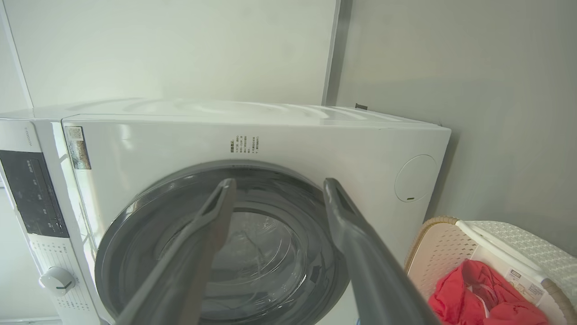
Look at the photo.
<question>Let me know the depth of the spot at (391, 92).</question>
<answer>67.8 centimeters.</answer>
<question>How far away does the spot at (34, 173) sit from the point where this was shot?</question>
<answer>37.8 centimeters.</answer>
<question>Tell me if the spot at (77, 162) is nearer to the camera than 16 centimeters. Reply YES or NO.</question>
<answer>NO.</answer>
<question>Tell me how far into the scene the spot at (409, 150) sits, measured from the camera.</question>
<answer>45.3 centimeters.</answer>
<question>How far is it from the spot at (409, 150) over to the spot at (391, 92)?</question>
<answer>31.3 centimeters.</answer>
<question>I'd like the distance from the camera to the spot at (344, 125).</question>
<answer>42.0 centimeters.</answer>
